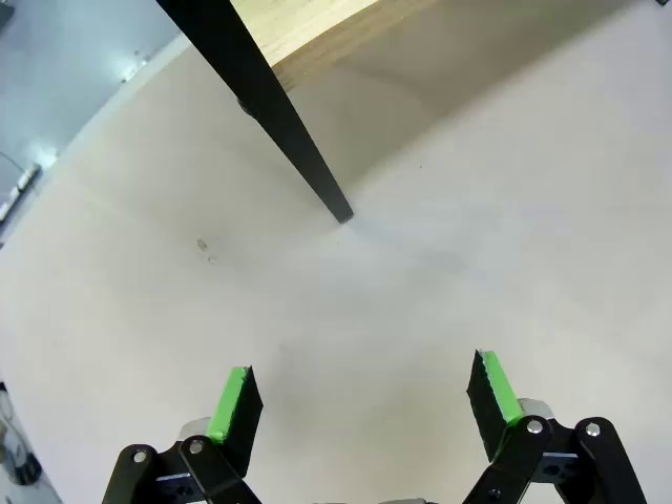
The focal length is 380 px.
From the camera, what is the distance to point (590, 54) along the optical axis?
0.228m

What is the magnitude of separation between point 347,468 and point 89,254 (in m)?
0.264

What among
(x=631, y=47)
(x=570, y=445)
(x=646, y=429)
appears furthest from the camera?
(x=631, y=47)

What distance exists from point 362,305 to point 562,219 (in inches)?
5.72

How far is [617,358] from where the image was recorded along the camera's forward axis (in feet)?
0.675

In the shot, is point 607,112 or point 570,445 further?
point 607,112

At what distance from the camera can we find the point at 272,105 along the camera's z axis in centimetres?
10.0

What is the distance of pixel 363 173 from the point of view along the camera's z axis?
9.71 inches

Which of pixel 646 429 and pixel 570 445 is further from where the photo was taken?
pixel 646 429

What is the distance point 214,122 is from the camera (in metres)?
0.268

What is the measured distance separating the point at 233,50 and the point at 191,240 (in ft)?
0.675

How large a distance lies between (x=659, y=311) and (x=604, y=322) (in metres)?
0.054

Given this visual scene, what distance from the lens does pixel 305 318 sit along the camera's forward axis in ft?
0.796

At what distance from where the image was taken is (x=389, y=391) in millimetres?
230

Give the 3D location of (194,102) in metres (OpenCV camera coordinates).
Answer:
(-0.114, -0.124, 0.273)

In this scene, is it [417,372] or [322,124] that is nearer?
[417,372]

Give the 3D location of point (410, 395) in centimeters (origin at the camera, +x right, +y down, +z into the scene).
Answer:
(4.6, 8.7, 22.7)

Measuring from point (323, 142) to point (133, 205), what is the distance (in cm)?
15.8

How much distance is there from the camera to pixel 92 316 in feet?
0.884

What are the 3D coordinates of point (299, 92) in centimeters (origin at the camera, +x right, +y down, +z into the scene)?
(-2.7, -12.0, 26.0)

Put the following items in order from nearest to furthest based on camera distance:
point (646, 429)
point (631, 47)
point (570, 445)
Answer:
1. point (570, 445)
2. point (646, 429)
3. point (631, 47)

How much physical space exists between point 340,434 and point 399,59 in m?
0.265

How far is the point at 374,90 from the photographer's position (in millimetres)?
252
